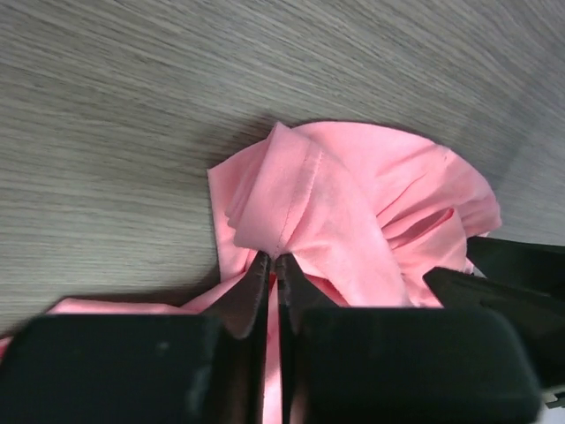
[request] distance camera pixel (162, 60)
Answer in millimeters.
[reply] 126 millimeters
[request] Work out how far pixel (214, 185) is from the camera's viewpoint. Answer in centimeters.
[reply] 15.7 centimeters
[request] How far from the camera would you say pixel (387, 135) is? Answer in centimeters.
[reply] 18.8 centimeters
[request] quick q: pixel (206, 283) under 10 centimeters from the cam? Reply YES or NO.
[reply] NO
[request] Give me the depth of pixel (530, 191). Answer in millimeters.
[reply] 297 millimeters
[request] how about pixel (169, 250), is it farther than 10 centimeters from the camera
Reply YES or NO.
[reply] YES
